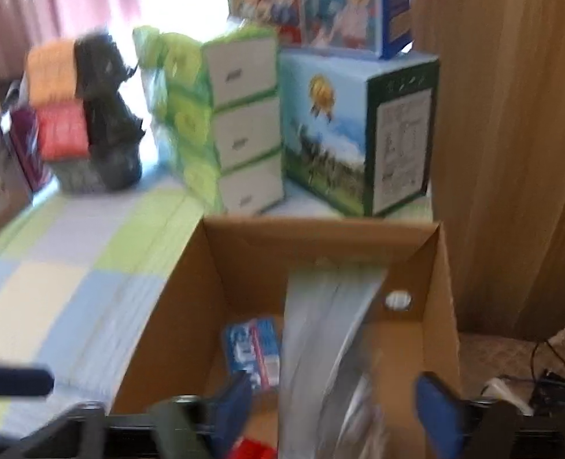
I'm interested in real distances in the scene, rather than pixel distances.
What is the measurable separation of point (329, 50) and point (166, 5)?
45.96 inches

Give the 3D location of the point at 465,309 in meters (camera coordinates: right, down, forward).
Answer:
(0.387, 0.166, 0.850)

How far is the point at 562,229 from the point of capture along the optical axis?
67.7 cm

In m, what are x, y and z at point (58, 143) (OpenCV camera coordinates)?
(-0.359, -0.143, 0.617)

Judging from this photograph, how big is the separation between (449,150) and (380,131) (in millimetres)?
222

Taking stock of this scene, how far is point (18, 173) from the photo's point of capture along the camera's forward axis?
659 mm

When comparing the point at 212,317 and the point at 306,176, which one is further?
the point at 306,176

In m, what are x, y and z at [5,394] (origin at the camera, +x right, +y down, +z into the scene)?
(-0.145, 0.078, 0.177)

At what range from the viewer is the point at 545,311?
0.808 m

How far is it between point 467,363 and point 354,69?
0.567 m

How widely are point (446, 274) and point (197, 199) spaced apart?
1.414 ft

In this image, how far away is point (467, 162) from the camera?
2.115ft

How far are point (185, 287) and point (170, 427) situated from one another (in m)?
0.282

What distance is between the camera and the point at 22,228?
2.137 ft

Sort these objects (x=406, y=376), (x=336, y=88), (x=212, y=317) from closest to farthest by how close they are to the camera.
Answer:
(x=406, y=376), (x=212, y=317), (x=336, y=88)

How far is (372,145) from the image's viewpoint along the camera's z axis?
478 mm

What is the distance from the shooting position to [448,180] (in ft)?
2.206

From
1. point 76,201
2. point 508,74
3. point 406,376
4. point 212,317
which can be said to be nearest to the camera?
point 406,376

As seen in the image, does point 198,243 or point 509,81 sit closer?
point 198,243

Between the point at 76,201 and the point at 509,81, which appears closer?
the point at 509,81

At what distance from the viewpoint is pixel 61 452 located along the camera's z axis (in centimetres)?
6.8

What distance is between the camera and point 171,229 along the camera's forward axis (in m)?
0.597

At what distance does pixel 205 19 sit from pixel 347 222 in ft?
1.137
